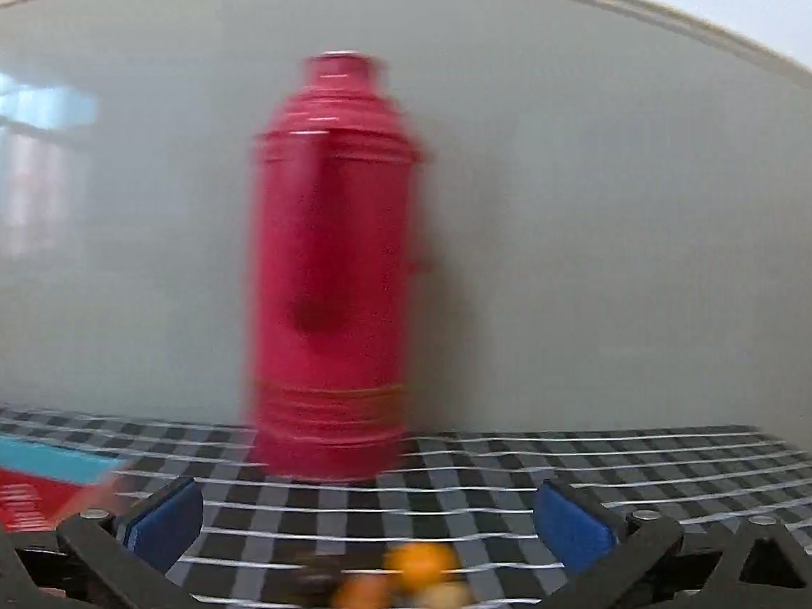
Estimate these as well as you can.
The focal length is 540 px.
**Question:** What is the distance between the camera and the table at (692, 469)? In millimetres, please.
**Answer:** I'd say 456 millimetres.

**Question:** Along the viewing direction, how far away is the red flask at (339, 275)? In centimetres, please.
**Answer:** 39.0 centimetres, roughly.

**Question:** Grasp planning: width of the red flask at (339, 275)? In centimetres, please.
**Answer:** Probably around 13.3 centimetres.

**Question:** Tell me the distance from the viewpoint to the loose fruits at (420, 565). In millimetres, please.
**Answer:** It's roughly 270 millimetres from the lens.

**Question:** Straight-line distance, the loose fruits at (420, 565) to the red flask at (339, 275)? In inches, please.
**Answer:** Looks like 8.5 inches.

